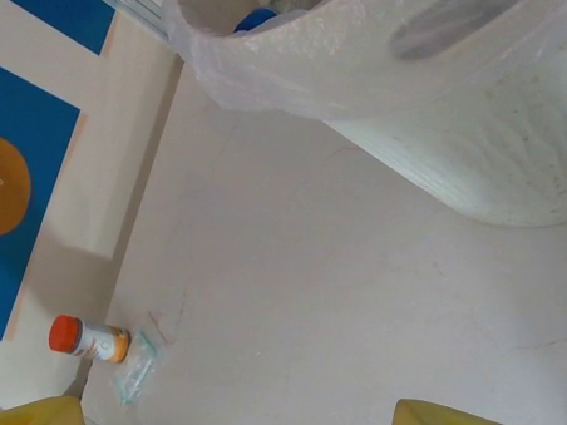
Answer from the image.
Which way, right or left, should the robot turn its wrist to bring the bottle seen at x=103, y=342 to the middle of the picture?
Left
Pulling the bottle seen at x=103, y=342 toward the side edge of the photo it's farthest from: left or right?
Right
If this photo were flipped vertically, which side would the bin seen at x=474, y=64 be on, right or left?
Right
